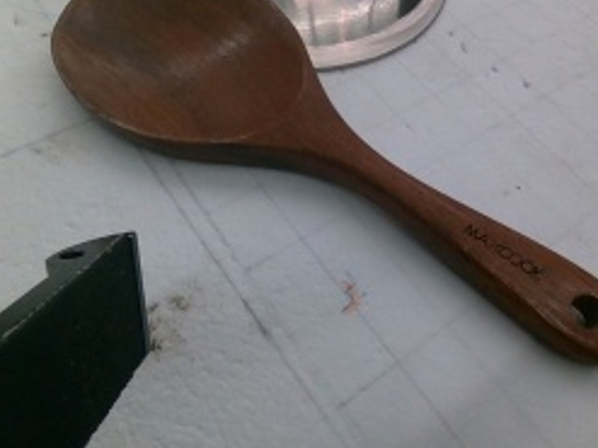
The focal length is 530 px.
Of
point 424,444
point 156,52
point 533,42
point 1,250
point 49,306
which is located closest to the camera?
point 49,306

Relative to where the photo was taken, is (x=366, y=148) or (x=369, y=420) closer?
(x=369, y=420)

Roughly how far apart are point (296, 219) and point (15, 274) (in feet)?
0.266

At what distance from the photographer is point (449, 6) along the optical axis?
22.8 centimetres

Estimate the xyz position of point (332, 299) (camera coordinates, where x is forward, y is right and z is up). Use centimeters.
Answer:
(15.4, 1.0, -2.2)

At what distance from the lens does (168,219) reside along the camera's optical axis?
16.5 centimetres

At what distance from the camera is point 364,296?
155 millimetres

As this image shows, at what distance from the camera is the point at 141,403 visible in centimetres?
13.7

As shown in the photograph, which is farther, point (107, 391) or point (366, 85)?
point (366, 85)

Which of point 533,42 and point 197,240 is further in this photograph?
point 533,42

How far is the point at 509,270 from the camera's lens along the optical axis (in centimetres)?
14.5

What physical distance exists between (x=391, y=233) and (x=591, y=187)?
7.9 cm

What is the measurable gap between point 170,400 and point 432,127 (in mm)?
127

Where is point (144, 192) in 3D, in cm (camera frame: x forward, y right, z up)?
(17.0, -4.8, 1.0)

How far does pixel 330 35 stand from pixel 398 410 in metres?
0.144

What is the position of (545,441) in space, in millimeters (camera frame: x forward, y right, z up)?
(136, 66, -59)

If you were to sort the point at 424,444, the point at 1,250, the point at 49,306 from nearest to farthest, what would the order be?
the point at 49,306, the point at 424,444, the point at 1,250

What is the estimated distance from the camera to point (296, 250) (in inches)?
6.37

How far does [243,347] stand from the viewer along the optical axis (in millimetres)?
146

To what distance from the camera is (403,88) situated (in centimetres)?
20.0

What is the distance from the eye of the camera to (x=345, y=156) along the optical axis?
16.2 cm

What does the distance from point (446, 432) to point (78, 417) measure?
9.6 cm

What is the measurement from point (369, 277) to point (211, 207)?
54mm
